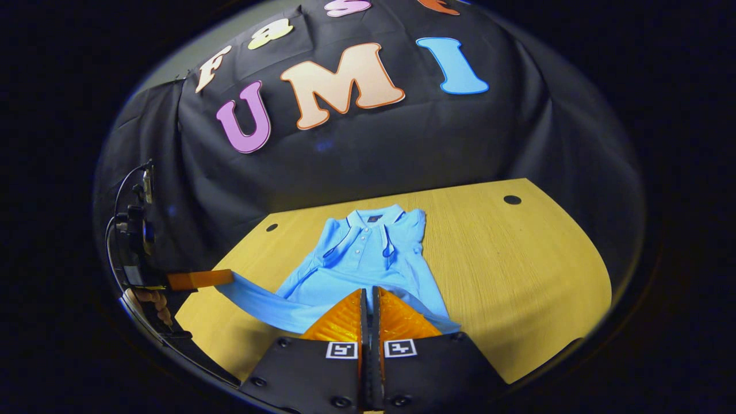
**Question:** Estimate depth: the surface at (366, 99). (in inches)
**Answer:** 17.4 inches.

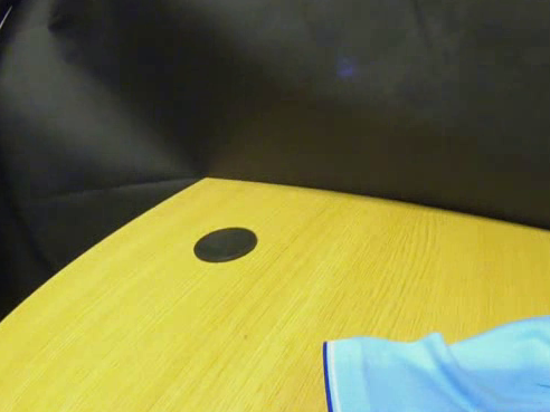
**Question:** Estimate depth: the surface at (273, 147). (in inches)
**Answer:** 14.4 inches.

